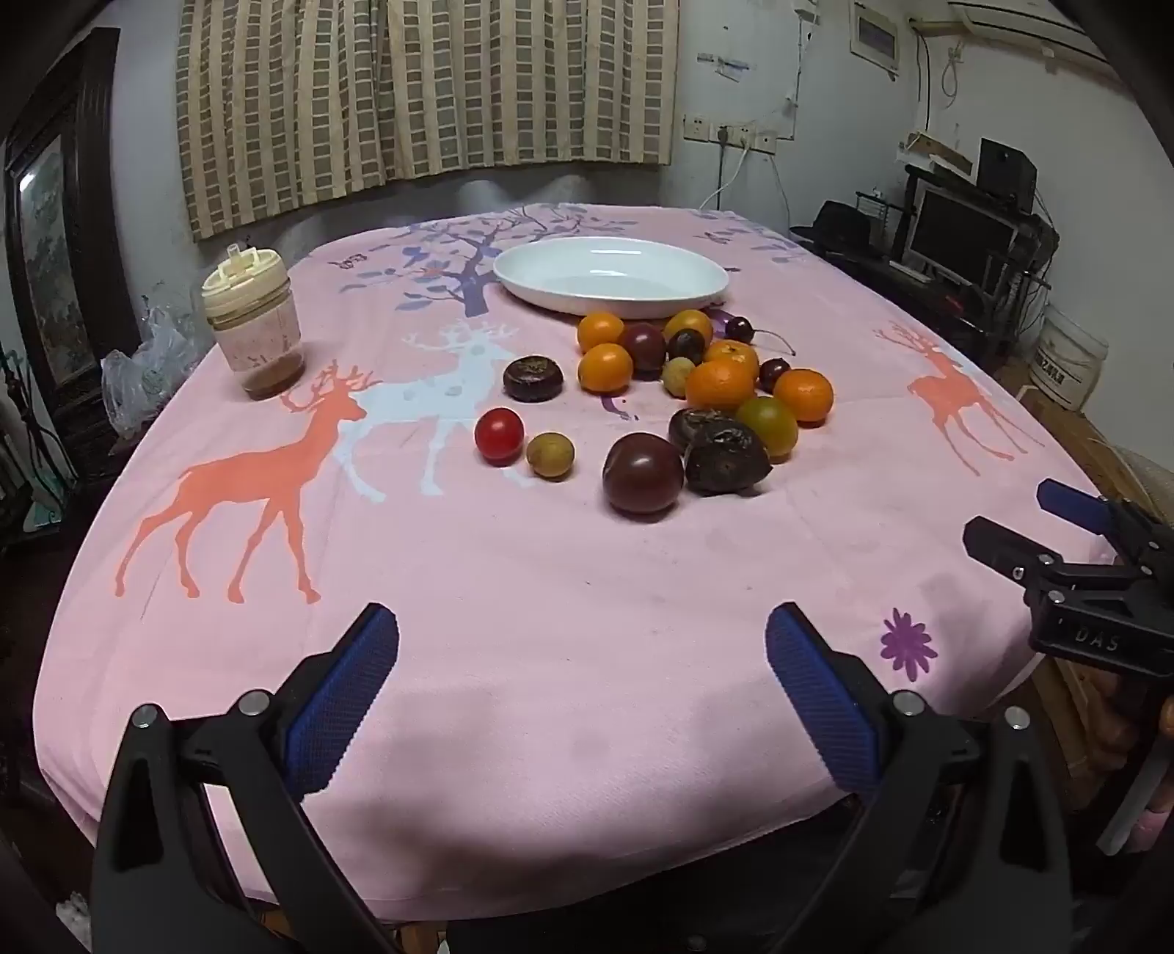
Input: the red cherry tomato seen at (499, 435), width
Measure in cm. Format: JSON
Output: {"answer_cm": 2.9}
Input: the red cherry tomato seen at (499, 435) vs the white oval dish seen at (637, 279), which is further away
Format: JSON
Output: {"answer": "white oval dish"}
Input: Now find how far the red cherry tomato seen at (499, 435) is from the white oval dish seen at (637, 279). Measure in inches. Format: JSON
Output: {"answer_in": 13.4}
